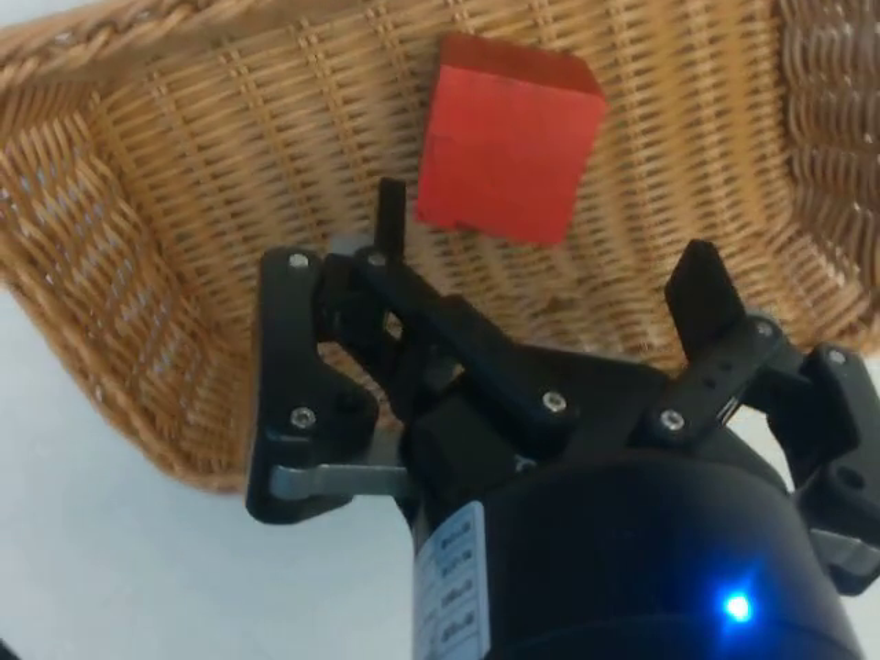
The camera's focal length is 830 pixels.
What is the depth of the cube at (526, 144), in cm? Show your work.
Physical size ≈ 4.6 cm
Endpoints: (428, 126), (589, 156)
Size in the image = √((589 - 428)² + (156 - 126)²) = 164 px
Distance = focal length · physical size / size in the image = 830 · 4.6 / 164 = 23.3 cm
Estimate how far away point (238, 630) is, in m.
0.491
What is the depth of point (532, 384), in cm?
14.3
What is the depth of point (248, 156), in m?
0.299
